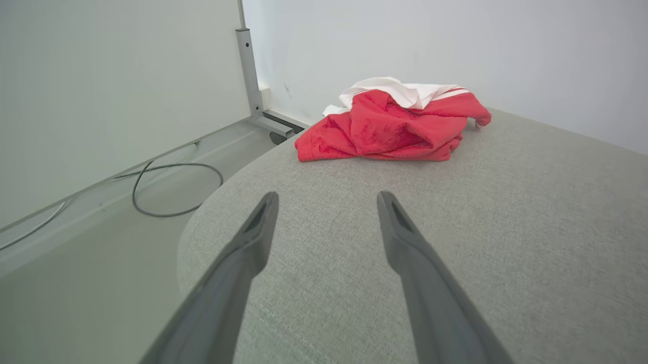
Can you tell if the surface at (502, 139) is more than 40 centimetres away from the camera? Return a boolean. False
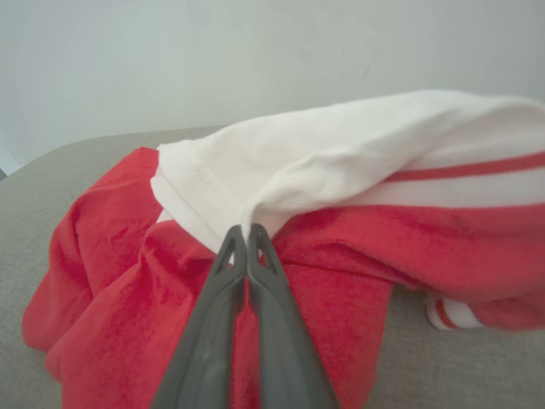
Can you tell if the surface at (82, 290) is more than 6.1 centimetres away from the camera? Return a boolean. True
